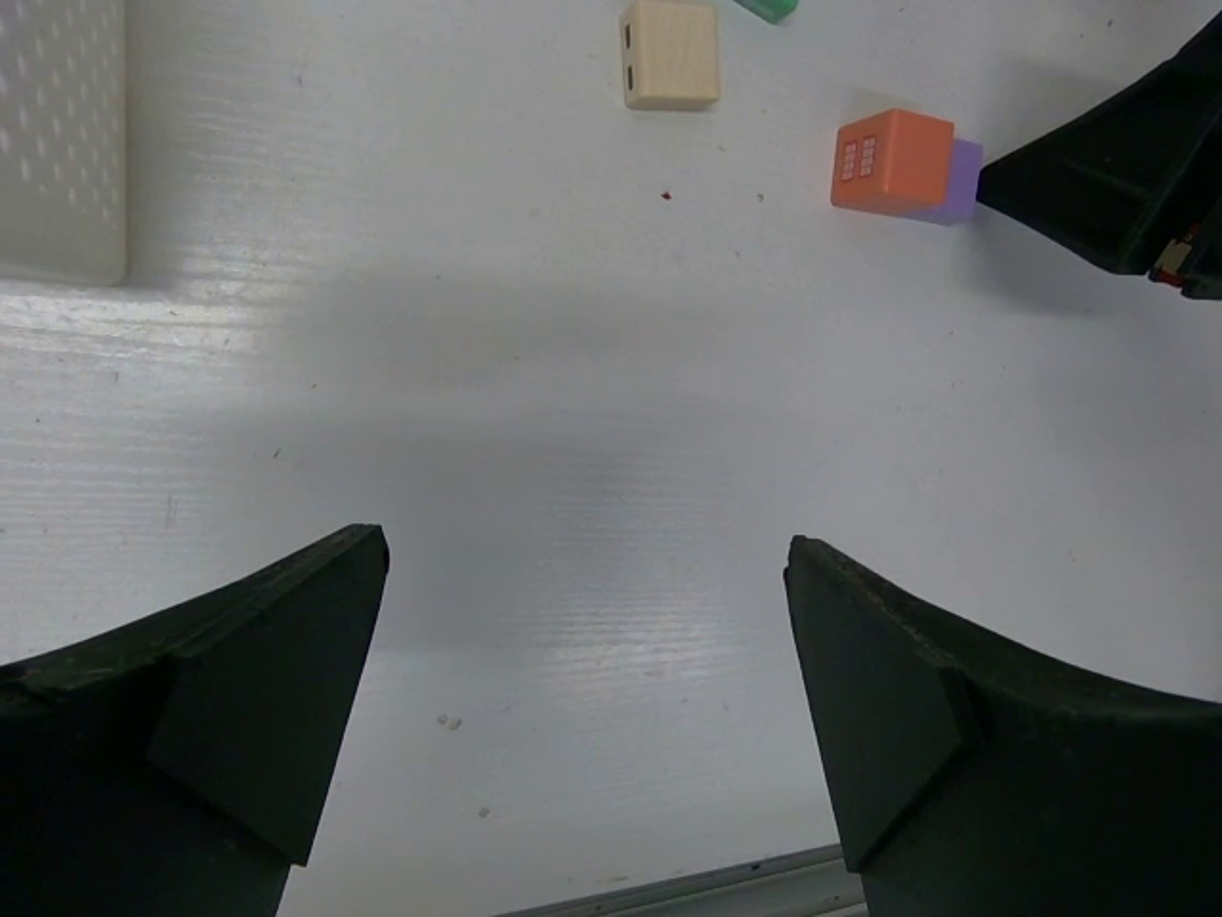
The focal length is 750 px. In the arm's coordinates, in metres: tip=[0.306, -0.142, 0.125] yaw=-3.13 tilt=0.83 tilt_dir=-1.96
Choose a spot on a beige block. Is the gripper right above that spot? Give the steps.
Beige block: at (669, 37)
Where the gripper would land: (463, 472)
Offset right in the picture: about 0.065 m
Offset up in the picture: about 0.141 m
Picture right, in the arm's axes = (cos(yaw), sin(yaw)) = (cos(-3.13), sin(-3.13)) = (-1.000, -0.012)
Picture up, in the arm's axes = (-sin(yaw), cos(yaw)) = (0.012, -1.000)
Move = offset right * picture right + offset up * picture up = 0.065 * (-1.000, -0.012) + 0.141 * (0.012, -1.000) = (-0.063, -0.142) m
Target = tip + move = (0.306, -0.142) + (-0.063, -0.142) = (0.243, -0.284) m
Distance to move = sqrt((-0.063)^2 + (-0.142)^2) = 0.155 m
Lined up (within 0.02 m)? 0.155 >= 0.02, so no
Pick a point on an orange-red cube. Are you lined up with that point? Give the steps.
Orange-red cube: at (892, 157)
Where the gripper would land: (463, 472)
Offset right in the picture: about 0.148 m
Offset up in the picture: about 0.109 m
Picture right, in the arm's axes = (cos(yaw), sin(yaw)) = (cos(-3.13), sin(-3.13)) = (-1.000, -0.012)
Picture up, in the arm's axes = (-sin(yaw), cos(yaw)) = (0.012, -1.000)
Move = offset right * picture right + offset up * picture up = 0.148 * (-1.000, -0.012) + 0.109 * (0.012, -1.000) = (-0.147, -0.111) m
Target = tip + move = (0.306, -0.142) + (-0.147, -0.111) = (0.159, -0.253) m
Distance to move = sqrt((-0.147)^2 + (-0.111)^2) = 0.184 m
Lined up (within 0.02 m)? 0.184 >= 0.02, so no
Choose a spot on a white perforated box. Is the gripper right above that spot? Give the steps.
White perforated box: at (62, 46)
Where the gripper would land: (463, 472)
Offset right in the picture: about -0.093 m
Offset up in the picture: about 0.101 m
Picture right, in the arm's axes = (cos(yaw), sin(yaw)) = (cos(-3.13), sin(-3.13)) = (-1.000, -0.012)
Picture up, in the arm's axes = (-sin(yaw), cos(yaw)) = (0.012, -1.000)
Move = offset right * picture right + offset up * picture up = -0.093 * (-1.000, -0.012) + 0.101 * (0.012, -1.000) = (0.094, -0.100) m
Target = tip + move = (0.306, -0.142) + (0.094, -0.100) = (0.400, -0.242) m
Distance to move = sqrt(0.094^2 + (-0.100)^2) = 0.137 m
Lined up (within 0.02 m)? 0.137 >= 0.02, so no
